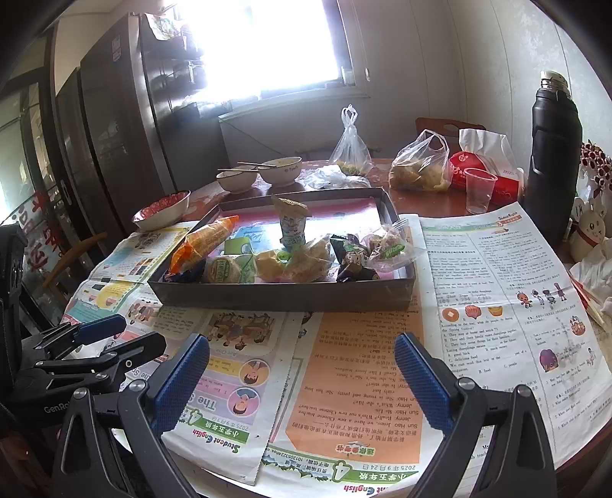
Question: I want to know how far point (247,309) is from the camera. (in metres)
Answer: roughly 0.241m

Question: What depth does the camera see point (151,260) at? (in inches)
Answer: roughly 14.7in

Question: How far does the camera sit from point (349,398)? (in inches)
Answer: roughly 6.1in

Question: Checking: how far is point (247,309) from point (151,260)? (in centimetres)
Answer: roughly 26.7cm

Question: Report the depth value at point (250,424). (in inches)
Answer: roughly 5.7in

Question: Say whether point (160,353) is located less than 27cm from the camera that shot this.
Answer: yes

